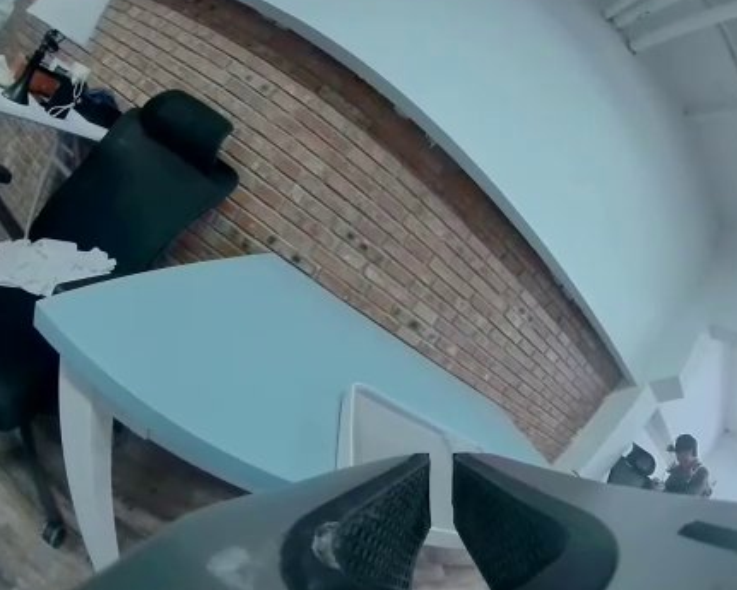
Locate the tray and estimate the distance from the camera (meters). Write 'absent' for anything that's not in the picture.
(382,430), 0.339 metres
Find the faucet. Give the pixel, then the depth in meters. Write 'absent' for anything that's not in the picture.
absent
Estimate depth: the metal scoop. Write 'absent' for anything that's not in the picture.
absent
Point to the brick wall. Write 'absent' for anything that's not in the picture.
(395,200)
